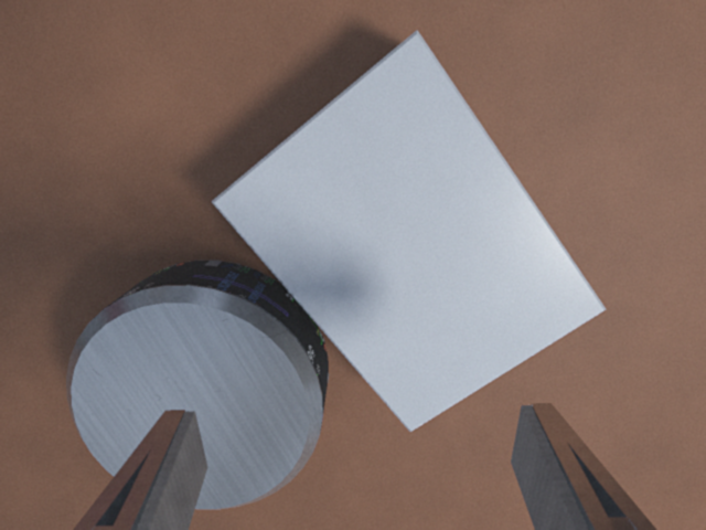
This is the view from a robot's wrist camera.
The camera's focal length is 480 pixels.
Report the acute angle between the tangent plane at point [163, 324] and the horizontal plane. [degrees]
Approx. 0°.
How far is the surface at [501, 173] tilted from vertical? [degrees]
Approx. 90°.
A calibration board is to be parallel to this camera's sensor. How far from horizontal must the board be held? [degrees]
Approx. 18°.
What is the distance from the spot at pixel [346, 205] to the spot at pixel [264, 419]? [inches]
Approx. 2.9 inches.
